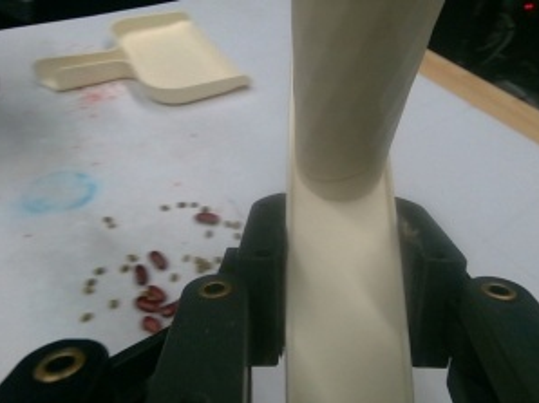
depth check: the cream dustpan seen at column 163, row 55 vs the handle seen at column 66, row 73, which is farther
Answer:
My answer is the cream dustpan.
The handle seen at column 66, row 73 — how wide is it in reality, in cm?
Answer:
It measures about 3.0 cm.
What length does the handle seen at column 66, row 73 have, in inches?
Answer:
I make the handle seen at column 66, row 73 about 3.3 in.
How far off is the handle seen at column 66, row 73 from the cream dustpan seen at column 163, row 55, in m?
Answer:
About 0.106 m apart.
